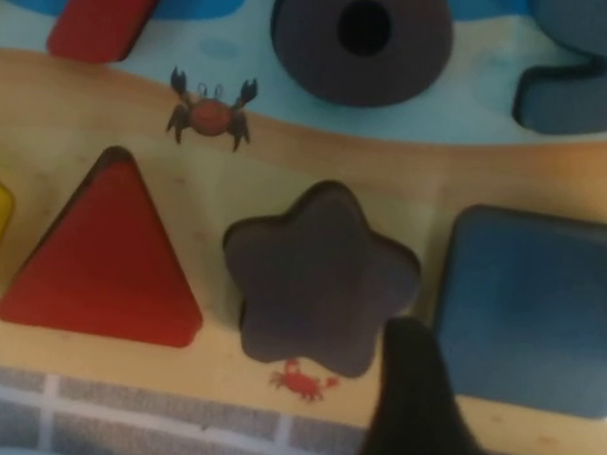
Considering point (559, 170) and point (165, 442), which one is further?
point (165, 442)

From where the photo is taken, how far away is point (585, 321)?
139mm

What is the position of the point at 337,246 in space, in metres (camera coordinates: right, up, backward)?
(0.006, -0.003, -0.141)

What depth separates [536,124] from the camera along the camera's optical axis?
0.137 metres

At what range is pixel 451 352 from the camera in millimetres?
143

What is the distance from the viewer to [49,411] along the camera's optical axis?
165 millimetres

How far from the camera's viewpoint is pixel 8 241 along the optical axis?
149 mm

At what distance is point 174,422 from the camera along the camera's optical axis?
16.3 cm

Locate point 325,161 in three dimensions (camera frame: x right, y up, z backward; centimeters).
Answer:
(0.4, 1.2, -14.2)

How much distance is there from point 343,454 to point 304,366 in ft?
0.076

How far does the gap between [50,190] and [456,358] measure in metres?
0.082

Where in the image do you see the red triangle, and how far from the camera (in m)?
(106,261), 0.144 m

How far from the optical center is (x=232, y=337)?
152 millimetres

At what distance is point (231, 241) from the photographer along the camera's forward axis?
0.143 metres

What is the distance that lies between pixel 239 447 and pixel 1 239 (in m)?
0.065

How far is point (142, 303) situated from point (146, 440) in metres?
0.036

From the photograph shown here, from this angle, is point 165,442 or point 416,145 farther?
point 165,442

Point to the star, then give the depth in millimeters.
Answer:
[320,276], 142 millimeters
